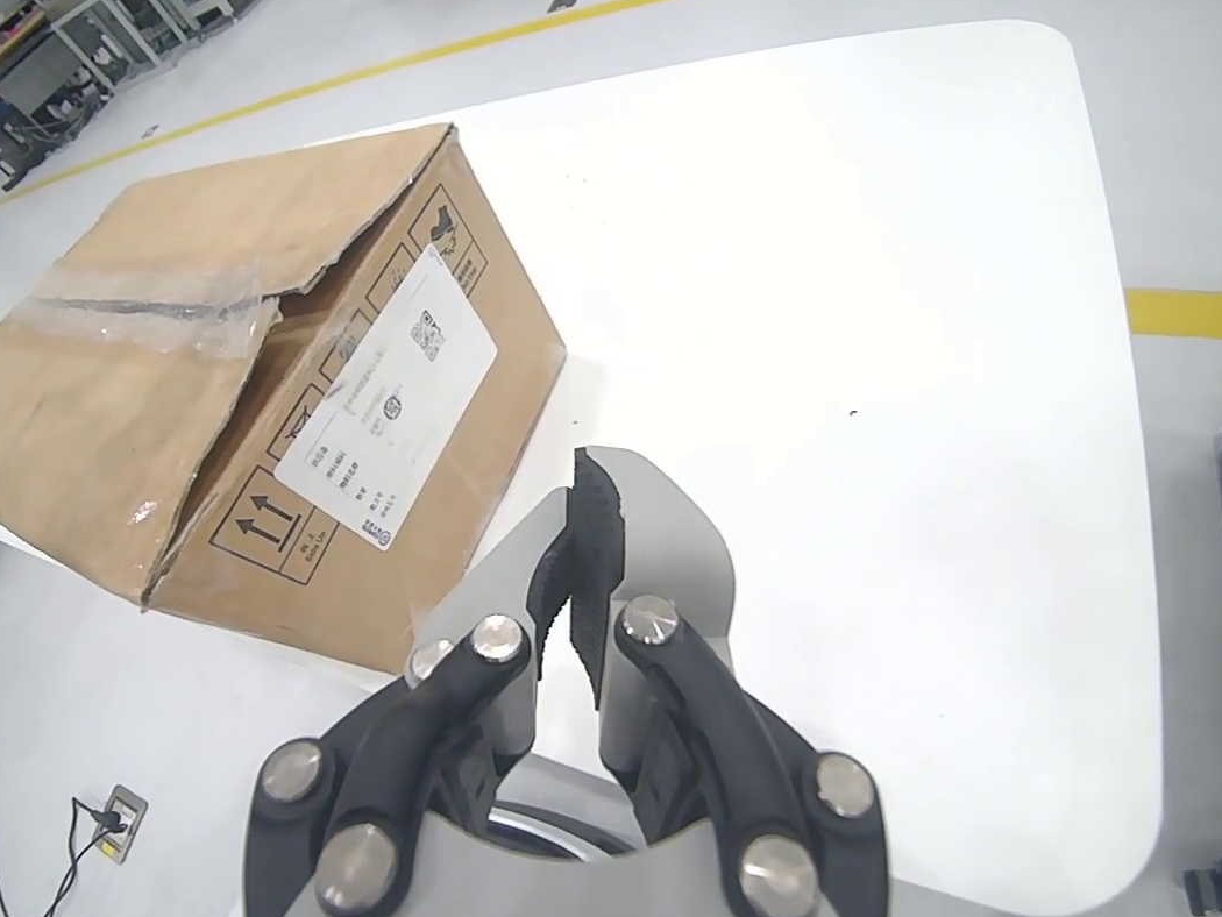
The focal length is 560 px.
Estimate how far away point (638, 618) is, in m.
0.085
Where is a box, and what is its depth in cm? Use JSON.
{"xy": [133, 412], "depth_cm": 23.0}
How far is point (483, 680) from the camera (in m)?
0.079
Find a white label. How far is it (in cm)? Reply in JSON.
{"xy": [371, 442], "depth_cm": 25.4}
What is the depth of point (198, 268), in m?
0.269
